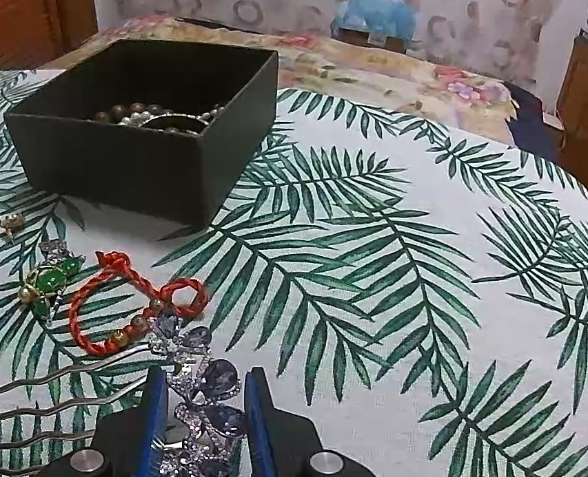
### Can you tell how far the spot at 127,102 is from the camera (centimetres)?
30.5 centimetres

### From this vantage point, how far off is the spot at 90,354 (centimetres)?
15.9 centimetres

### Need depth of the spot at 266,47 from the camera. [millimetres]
1253 millimetres

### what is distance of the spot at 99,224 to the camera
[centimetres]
21.6 centimetres

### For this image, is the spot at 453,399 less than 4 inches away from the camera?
no

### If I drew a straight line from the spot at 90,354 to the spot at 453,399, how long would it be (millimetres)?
156 millimetres

